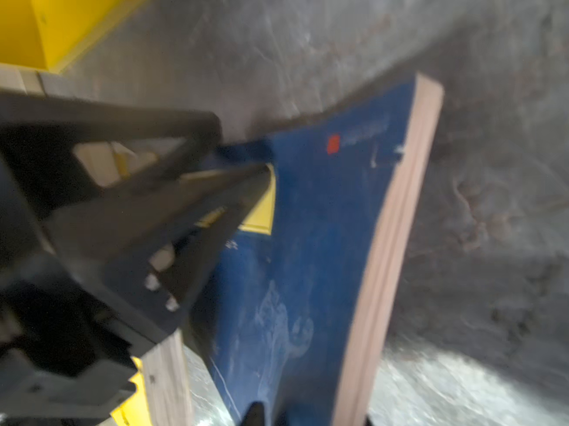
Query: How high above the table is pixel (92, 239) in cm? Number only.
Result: 8.3
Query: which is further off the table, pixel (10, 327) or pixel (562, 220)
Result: pixel (10, 327)
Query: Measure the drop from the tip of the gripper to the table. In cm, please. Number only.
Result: 4.9
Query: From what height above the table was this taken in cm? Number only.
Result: 10.4
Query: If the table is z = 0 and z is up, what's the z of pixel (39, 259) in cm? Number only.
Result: 9.4
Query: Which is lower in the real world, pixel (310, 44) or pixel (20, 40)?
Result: pixel (310, 44)
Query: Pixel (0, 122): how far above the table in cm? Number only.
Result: 9.0
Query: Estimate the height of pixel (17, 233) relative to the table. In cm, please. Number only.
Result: 9.6
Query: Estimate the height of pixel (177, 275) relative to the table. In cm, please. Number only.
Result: 5.0
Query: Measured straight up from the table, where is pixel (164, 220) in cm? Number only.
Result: 6.4
